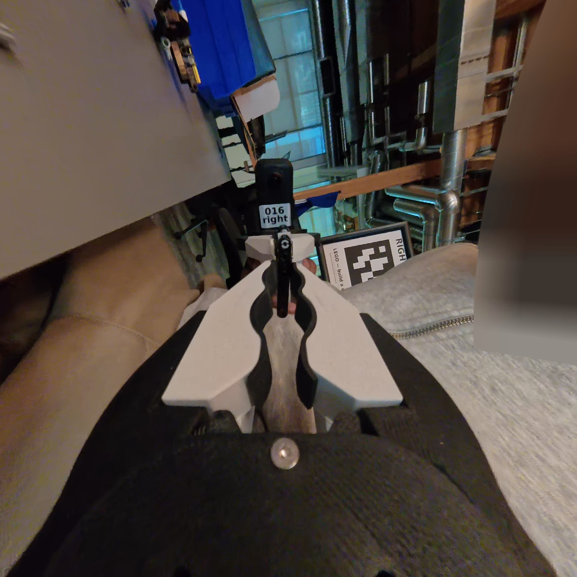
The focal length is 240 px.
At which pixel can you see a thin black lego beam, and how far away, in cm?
(283, 293), 14.5 cm

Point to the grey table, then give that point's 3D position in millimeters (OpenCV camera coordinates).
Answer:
[93, 125], at (-87, -73, 108)

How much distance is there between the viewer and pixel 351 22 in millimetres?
3803

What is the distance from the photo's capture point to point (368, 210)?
4122 mm

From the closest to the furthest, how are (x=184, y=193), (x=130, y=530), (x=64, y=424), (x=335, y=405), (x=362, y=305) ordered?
(x=130, y=530) → (x=335, y=405) → (x=64, y=424) → (x=184, y=193) → (x=362, y=305)

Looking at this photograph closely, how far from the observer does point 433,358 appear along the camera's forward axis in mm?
192

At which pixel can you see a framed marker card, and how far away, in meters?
[368, 259], 0.796 meters

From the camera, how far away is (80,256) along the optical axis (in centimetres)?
14.2

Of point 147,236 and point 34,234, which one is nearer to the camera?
point 34,234

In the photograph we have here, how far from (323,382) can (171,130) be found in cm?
25.3

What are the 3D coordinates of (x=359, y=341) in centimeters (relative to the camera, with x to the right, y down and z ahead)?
(2.4, 1.8, 8.2)

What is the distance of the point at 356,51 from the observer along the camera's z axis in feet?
13.204

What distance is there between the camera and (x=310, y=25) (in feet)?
15.637

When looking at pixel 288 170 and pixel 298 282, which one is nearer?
pixel 298 282

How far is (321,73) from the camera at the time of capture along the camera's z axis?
486.3 cm

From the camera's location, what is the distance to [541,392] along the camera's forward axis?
14.7 centimetres

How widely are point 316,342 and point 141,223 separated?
8.34 inches

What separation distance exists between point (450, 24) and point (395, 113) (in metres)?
1.782

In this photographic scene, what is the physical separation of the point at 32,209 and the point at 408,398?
0.118 metres

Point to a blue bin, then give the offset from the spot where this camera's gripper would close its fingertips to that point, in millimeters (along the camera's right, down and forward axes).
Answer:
(218, 47), offset (-106, -353, 216)

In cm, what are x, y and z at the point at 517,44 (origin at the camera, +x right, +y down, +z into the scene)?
(208.8, -222.8, 221.1)
